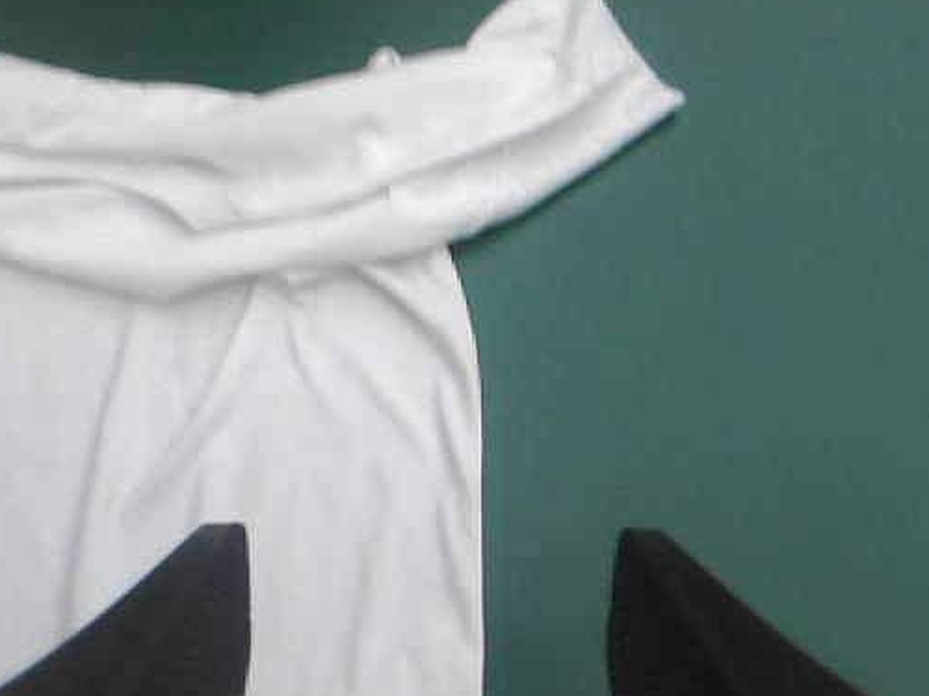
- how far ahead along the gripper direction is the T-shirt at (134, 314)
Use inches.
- 12.9 inches.
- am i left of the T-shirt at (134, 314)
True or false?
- False.
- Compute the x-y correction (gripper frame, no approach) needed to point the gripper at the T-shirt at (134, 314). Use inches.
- Left by 5.6 inches; down by 2.8 inches.
